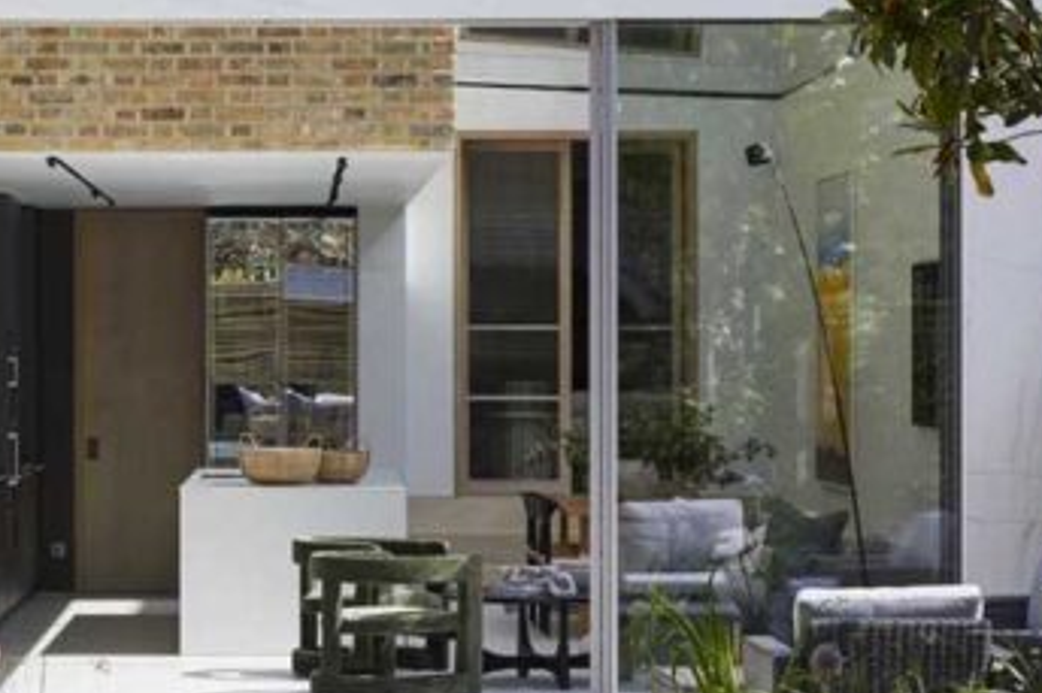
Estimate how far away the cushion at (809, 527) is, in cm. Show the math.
Endpoints: (759, 507), (848, 523)
Actual size ≈ 37.5 cm
Size in the image = sqrt((848 - 759)^2 + (523 - 507)^2) = 90 px
Focal length ≈ 2850 px
Depth = focal length * actual size / size in the image = 2850 * 37.5 / 90 = 1187.5 cm
